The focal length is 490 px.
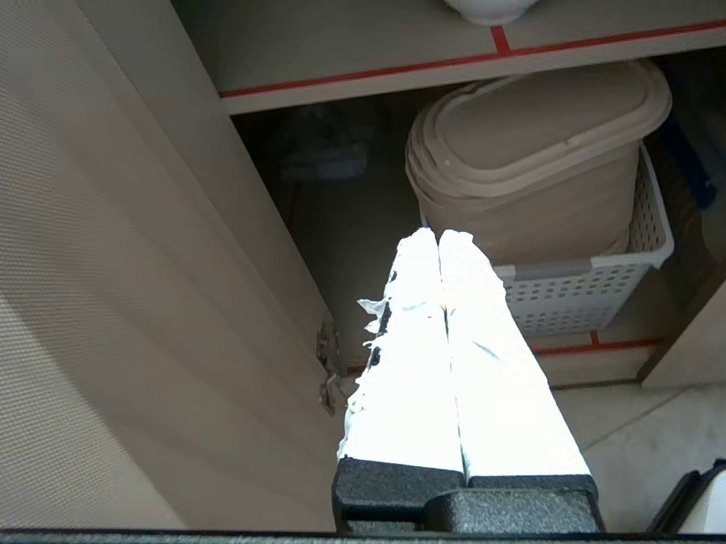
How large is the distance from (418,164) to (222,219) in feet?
0.684

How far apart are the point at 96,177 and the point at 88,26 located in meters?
0.077

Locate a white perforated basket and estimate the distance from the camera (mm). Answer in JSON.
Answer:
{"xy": [576, 295], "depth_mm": 571}

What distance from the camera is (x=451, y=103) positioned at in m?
0.481

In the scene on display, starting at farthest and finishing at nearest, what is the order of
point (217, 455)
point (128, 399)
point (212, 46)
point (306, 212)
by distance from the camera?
point (306, 212) > point (212, 46) > point (217, 455) > point (128, 399)

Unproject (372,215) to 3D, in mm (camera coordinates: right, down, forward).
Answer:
(18, -97, 848)

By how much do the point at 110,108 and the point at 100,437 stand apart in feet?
0.547

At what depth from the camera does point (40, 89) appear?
0.221m

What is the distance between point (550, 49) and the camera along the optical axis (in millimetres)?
360

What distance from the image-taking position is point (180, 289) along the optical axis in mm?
312

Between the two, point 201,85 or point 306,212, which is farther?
point 306,212

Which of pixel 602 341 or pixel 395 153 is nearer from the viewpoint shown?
pixel 602 341

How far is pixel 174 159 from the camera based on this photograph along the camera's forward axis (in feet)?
1.042

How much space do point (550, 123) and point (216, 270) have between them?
32.0 cm

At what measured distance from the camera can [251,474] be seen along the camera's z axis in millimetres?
389

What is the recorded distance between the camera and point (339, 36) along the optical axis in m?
0.410

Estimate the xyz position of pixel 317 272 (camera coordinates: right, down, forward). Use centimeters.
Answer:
(-7.2, 0.0, 79.7)

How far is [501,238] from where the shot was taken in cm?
51.1
